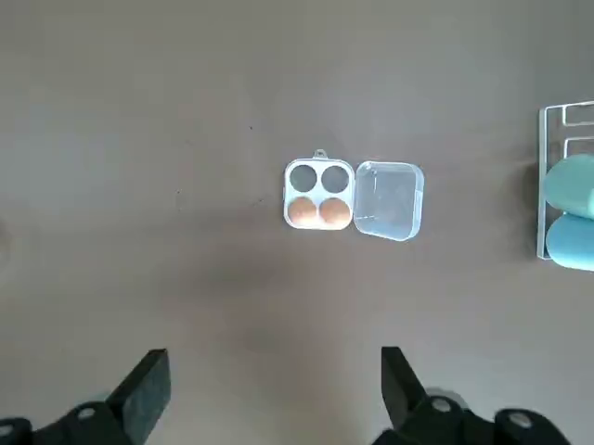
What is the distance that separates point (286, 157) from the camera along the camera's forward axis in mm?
556

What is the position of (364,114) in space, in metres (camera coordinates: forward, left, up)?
(0.539, -0.099, 0.165)

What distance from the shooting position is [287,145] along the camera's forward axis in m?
0.55

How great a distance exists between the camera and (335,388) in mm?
611

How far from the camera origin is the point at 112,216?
1.927 ft

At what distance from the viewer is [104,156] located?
57.3cm

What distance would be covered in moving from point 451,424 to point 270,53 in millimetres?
544

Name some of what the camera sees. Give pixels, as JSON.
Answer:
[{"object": "clear carton", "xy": [319, 194]}]

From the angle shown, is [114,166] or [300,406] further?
[300,406]

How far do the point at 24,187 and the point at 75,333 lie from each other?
26.1 centimetres

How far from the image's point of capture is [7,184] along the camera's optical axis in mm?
590

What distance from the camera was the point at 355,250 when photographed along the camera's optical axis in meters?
0.57

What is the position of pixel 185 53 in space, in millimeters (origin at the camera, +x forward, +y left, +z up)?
(539, 171, 258)

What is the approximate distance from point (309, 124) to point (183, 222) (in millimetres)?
255

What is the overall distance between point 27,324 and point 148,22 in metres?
0.55

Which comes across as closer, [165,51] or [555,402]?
[165,51]

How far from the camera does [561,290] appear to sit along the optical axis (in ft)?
1.85

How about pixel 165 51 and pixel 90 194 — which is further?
pixel 90 194
